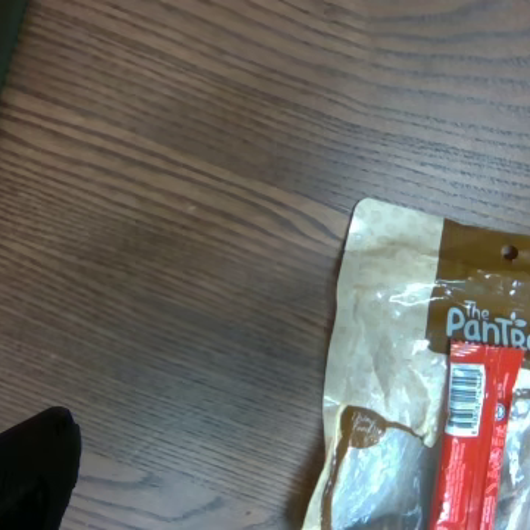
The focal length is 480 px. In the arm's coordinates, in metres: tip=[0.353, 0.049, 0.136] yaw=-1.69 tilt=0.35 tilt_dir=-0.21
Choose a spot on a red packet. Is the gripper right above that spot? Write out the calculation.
Red packet: pixel (482, 365)
Going straight down, the gripper lands at: (313, 302)
Gap right in the picture ≈ 0.075 m
Gap up in the picture ≈ -0.023 m
Picture right, in the arm's axes = (cos(yaw), sin(yaw)) = (cos(-1.69), sin(-1.69)) = (-0.119, -0.993)
Picture up, in the arm's axes = (-sin(yaw), cos(yaw)) = (0.993, -0.119)
Move = gap right * picture right + gap up * picture up = 0.075 * (-0.119, -0.993) + (-0.023) * (0.993, -0.119) = (-0.032, -0.072) m
Target = tip + move = (0.353, 0.049) + (-0.032, -0.072) = (0.321, -0.023) m
Distance to move = sqrt((-0.032)^2 + (-0.072)^2) = 0.079 m
Lined up (within 0.02 m)? 0.079 >= 0.02, so no
